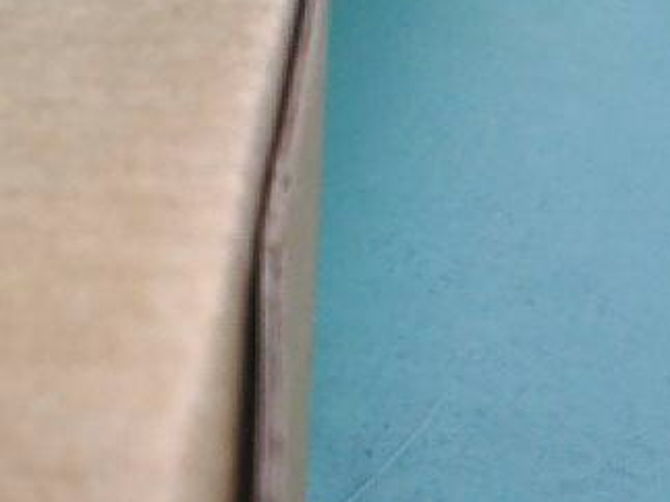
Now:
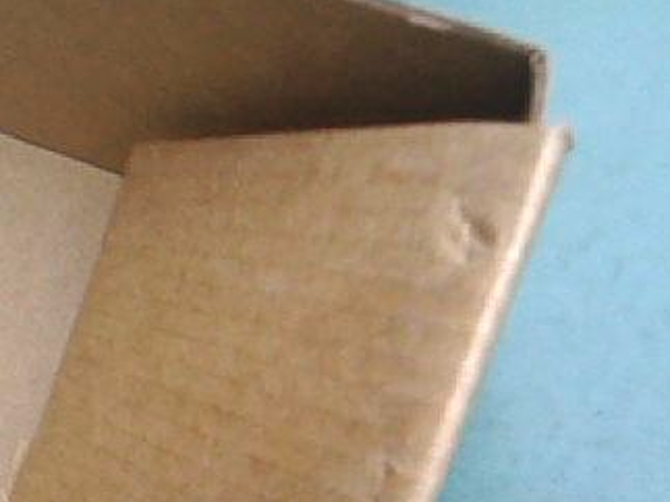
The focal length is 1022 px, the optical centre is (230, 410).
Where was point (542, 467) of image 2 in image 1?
[362, 364]
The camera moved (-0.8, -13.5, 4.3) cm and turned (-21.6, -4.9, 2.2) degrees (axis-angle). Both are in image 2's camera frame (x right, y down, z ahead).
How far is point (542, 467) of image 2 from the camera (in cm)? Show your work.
In image 1: (362, 364)
Lens distortion: small
With the camera's turn undone = (362, 364) rotated by (21.6, 4.9, -2.2) degrees = (460, -61)
Disparity in y = -61 - 467 = -528 px
Pixels from centre = -61 - 410 = -471 px
Depth = (focal length * move down - pixels from centre * move ahead) / disparity = (1022 * (-13.5) - (-471) * 4.3) / (-528) = (-13797 - (-2025.3)) / (-528) = -11771.7 / (-528) = 22.3 cm
